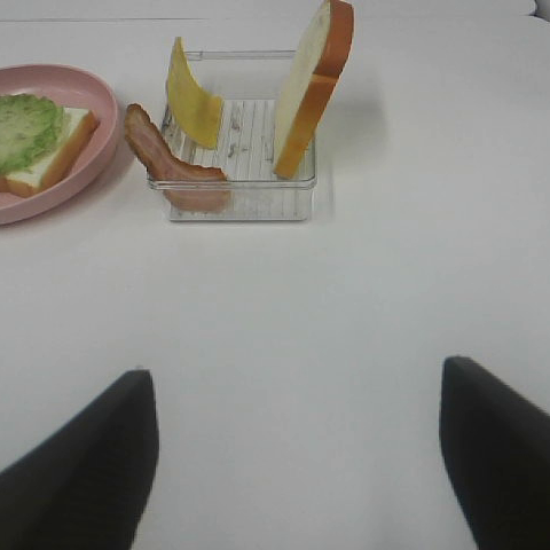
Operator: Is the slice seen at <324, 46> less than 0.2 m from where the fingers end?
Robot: no
